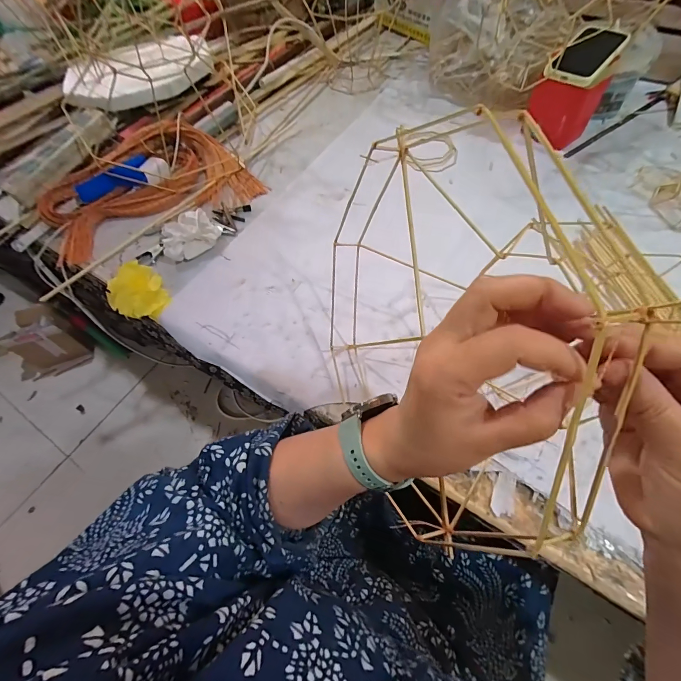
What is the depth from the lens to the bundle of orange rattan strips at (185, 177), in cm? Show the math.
Edges: (43, 222), (231, 152)
Real size across the view ≈ 37.7 cm
Size in the image = √((231 − 43)² + (222 − 152)²) = 201 px
Focal length ≈ 350 px
Depth = focal length × real size ÷ size in the image = 350 × 37.7 ÷ 201 = 65.6 cm
